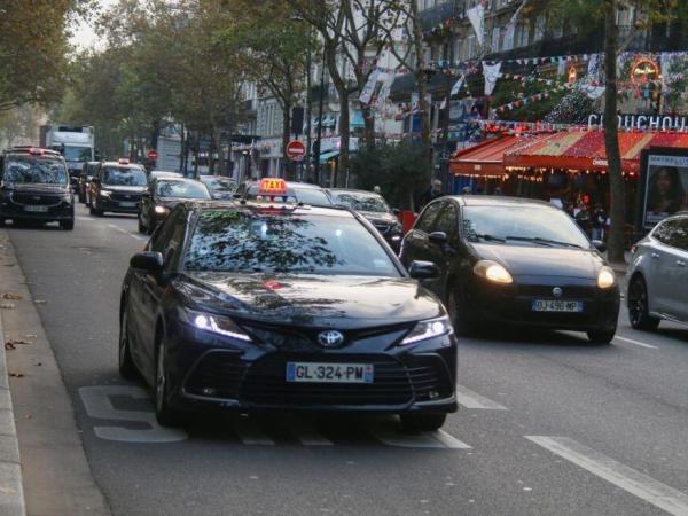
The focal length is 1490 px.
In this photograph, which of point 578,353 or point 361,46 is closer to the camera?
point 578,353

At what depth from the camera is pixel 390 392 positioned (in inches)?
334

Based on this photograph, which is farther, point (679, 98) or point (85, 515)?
point (679, 98)

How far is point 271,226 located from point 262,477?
2865mm

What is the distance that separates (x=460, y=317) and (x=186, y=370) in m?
7.55

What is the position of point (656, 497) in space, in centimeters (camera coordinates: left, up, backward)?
(-156, -119, -745)

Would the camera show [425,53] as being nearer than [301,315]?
No

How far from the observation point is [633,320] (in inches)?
724

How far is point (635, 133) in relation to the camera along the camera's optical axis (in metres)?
45.2

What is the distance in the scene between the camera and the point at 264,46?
60.8 meters

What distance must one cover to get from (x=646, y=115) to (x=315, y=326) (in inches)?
1524

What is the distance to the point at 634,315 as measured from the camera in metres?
18.4

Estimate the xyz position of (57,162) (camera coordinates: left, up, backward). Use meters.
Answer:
(7.21, 2.41, -37.42)

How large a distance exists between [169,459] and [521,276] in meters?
7.71

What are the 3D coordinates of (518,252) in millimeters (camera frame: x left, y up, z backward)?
(-1833, 54, -15614)

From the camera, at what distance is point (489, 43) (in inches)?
2364

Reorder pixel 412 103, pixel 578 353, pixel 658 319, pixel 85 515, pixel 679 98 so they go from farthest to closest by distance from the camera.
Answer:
pixel 412 103
pixel 679 98
pixel 658 319
pixel 578 353
pixel 85 515

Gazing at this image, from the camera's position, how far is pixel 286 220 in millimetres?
10238

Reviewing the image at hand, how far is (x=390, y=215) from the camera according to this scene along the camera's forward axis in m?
29.8

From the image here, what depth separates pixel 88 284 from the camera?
20027 mm

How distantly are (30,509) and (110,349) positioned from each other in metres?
6.32

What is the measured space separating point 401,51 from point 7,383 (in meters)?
68.9

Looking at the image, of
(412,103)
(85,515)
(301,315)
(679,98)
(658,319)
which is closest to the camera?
(85,515)
